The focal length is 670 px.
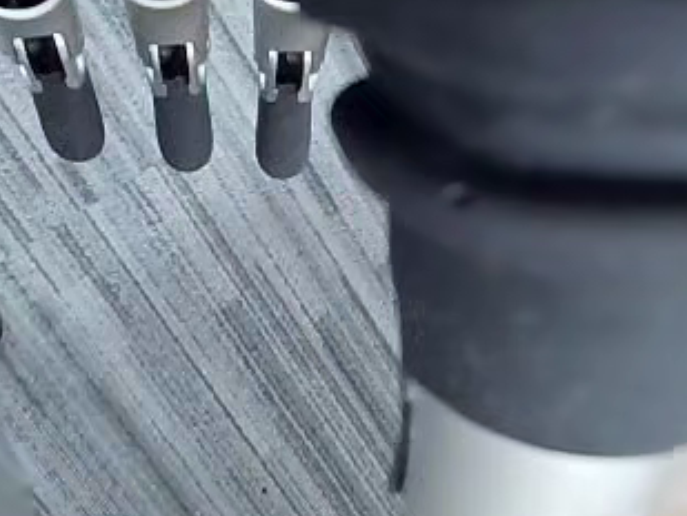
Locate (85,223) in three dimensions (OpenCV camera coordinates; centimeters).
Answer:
(-23.2, -3.1, 58.7)

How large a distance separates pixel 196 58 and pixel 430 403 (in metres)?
0.121

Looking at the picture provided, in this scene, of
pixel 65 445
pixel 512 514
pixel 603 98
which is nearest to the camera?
pixel 603 98

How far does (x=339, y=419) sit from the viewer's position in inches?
27.56

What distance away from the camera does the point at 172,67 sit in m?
0.154

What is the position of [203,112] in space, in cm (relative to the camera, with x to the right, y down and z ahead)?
(-3.6, -3.7, 17.2)

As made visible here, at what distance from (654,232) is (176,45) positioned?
12.8cm

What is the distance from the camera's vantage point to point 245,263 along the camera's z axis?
66.2 cm

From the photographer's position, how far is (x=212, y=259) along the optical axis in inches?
25.41

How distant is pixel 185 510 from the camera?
60.9cm

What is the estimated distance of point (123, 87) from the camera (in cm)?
61.6

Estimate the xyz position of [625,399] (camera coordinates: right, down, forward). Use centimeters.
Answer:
(1.9, 1.0, 4.8)

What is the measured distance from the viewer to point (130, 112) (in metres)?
0.618

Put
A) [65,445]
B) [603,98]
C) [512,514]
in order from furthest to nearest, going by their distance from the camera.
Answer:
[65,445] → [512,514] → [603,98]

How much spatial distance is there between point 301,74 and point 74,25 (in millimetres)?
47

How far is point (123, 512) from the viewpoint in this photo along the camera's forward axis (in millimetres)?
580

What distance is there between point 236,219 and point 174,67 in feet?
1.680

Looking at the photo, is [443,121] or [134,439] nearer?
[443,121]

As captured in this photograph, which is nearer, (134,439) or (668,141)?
(668,141)

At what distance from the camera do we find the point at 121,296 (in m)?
0.597

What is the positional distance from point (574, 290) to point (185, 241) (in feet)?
2.012

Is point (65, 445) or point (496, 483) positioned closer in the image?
point (496, 483)
